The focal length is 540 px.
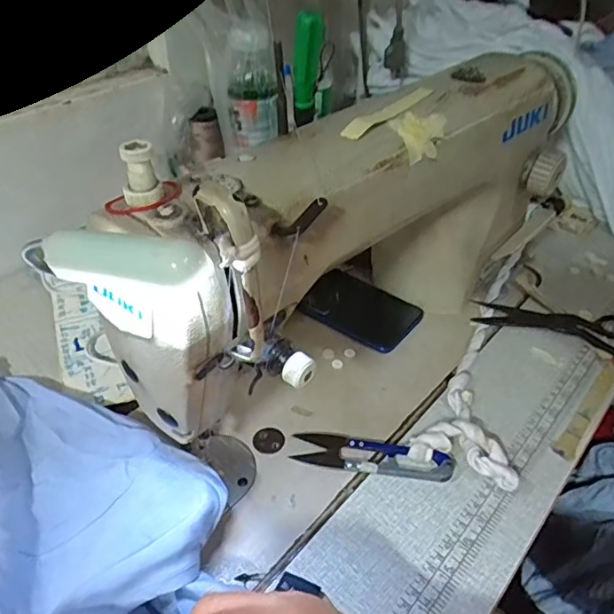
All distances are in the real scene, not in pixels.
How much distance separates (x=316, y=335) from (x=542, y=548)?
0.374 metres

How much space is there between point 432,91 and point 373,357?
0.746 ft

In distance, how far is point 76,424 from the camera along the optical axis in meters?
0.416

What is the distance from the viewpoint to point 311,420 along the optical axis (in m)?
0.441

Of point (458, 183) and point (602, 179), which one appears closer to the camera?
point (458, 183)

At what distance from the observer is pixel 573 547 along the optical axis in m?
0.578

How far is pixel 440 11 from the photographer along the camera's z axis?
738mm

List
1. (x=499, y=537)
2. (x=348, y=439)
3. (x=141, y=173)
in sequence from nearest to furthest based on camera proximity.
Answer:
1. (x=141, y=173)
2. (x=499, y=537)
3. (x=348, y=439)

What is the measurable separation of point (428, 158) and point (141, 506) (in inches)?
11.69

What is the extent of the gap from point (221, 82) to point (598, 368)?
1.555 ft

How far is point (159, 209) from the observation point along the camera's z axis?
0.257 meters

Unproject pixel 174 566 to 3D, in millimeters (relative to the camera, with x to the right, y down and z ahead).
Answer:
(-76, 149, 311)

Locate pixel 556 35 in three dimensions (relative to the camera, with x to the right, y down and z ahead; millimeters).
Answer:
(306, -333, 663)

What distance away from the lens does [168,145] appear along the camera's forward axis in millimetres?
645

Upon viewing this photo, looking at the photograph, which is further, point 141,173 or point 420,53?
point 420,53

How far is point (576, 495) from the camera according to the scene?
0.581m

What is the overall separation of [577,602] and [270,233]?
521 millimetres

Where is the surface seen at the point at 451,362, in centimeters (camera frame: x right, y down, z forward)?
(13.2, 5.1, 49.7)

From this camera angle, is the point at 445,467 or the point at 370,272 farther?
the point at 370,272

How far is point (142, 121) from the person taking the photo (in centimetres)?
61.2

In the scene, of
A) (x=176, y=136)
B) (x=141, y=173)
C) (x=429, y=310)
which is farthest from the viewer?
(x=176, y=136)

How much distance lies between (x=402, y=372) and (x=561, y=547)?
302 millimetres

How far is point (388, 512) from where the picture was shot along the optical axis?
379mm
